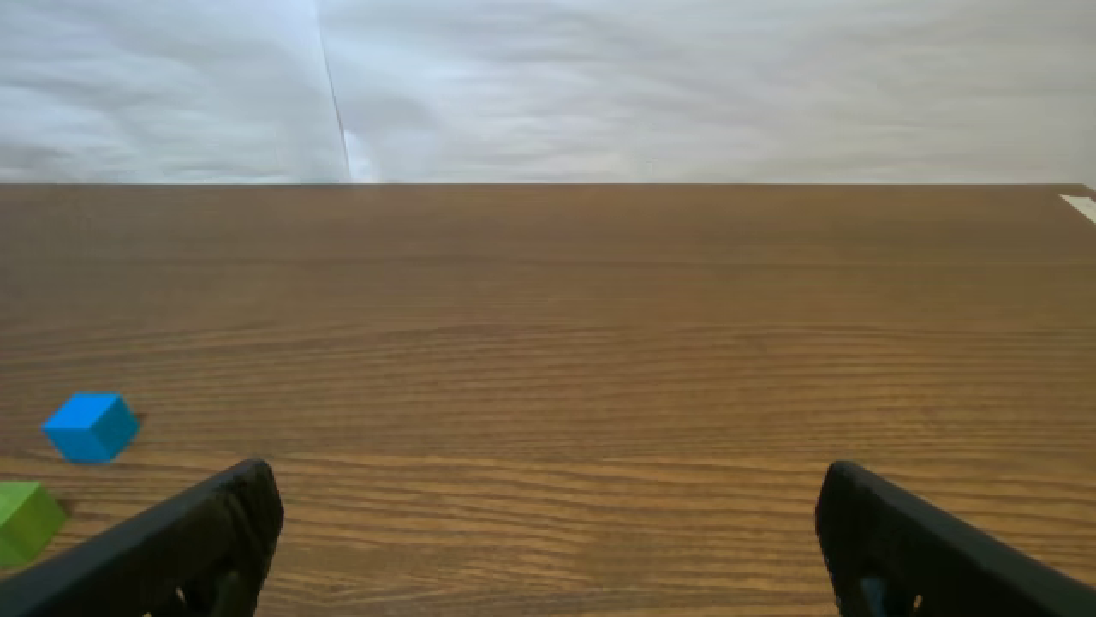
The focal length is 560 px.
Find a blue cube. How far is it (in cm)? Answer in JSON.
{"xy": [89, 425], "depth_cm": 29.5}
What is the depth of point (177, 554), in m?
0.076
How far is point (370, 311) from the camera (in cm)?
42.0
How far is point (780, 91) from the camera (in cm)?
54.5
